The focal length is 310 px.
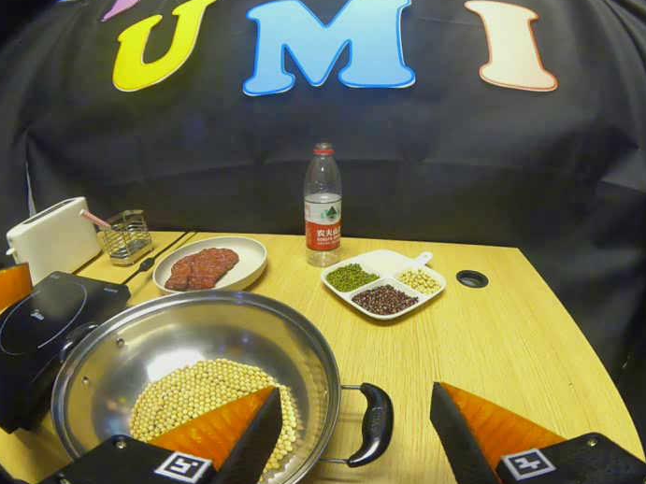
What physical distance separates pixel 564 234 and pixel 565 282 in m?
0.126

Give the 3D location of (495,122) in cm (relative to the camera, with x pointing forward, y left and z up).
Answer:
(45.8, -31.7, 26.8)

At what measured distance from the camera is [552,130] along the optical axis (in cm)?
41.7

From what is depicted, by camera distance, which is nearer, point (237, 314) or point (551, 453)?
point (551, 453)

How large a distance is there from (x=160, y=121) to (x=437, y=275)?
2.379ft

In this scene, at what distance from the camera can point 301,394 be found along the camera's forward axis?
0.756 ft

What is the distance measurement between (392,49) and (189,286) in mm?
605

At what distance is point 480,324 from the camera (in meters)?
0.336

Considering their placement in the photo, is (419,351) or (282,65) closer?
(419,351)

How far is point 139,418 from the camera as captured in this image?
198 mm

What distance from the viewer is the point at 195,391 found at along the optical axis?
240 millimetres

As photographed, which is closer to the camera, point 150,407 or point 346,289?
point 150,407

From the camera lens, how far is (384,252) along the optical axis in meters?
0.515

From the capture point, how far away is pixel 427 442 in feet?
0.625

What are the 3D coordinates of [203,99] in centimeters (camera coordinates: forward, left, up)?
(57.1, 27.7, 37.1)

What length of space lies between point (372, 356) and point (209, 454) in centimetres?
26.1

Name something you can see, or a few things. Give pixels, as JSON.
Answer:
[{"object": "induction cooktop", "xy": [33, 337]}]

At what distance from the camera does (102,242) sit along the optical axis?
0.640m
